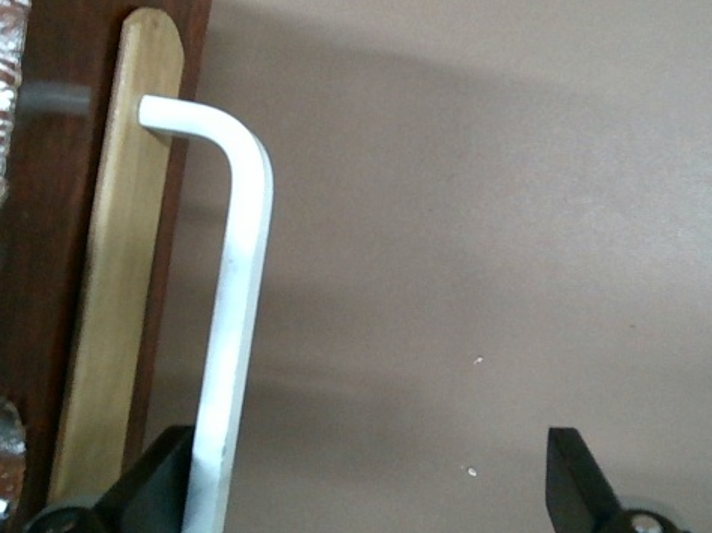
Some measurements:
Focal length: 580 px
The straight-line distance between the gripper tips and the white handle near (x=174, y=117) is 10.5 centimetres.
